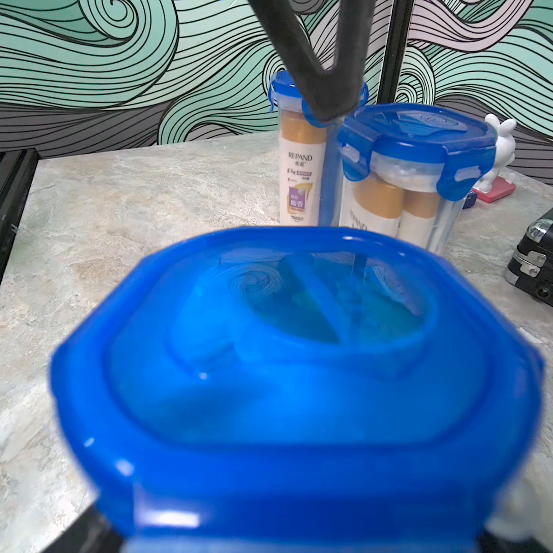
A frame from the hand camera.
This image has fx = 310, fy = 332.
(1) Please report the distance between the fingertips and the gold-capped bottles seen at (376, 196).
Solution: Around 15 cm
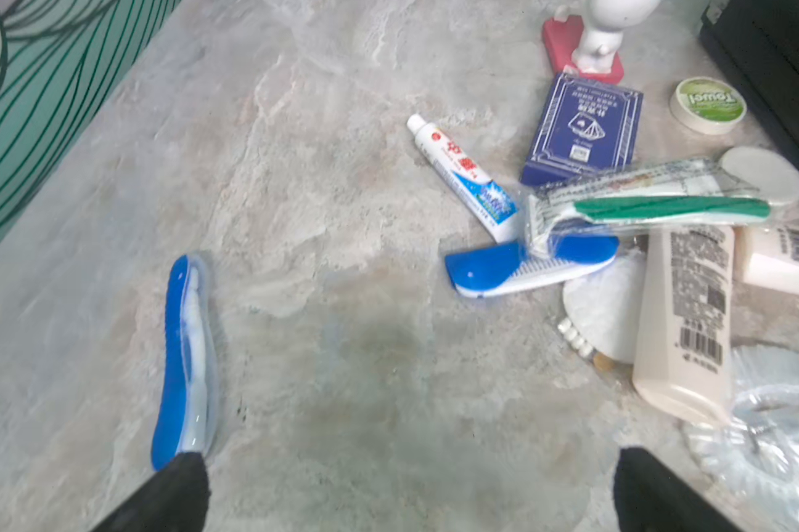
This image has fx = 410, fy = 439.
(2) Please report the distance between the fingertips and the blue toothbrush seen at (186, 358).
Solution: Around 16 cm
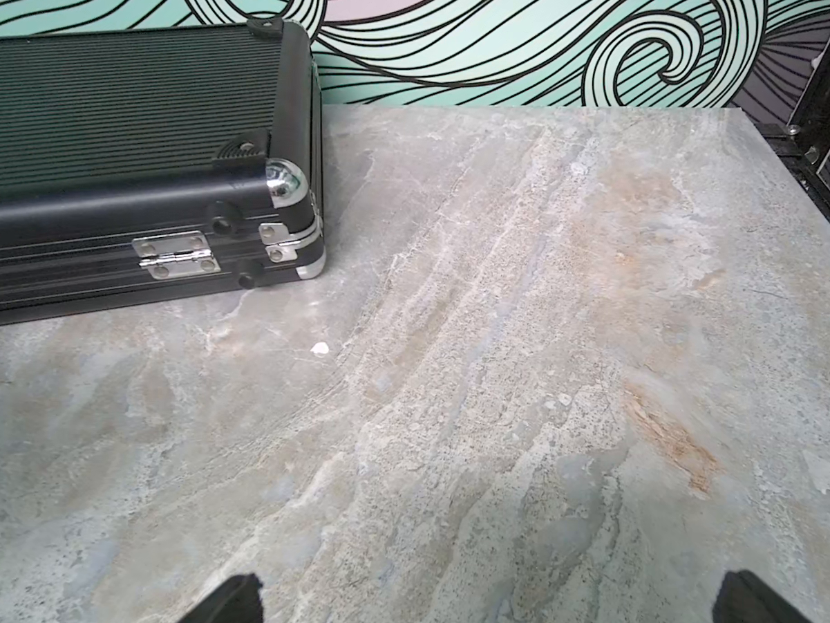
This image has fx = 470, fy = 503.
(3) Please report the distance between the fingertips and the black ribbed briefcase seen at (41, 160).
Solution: Around 27 cm
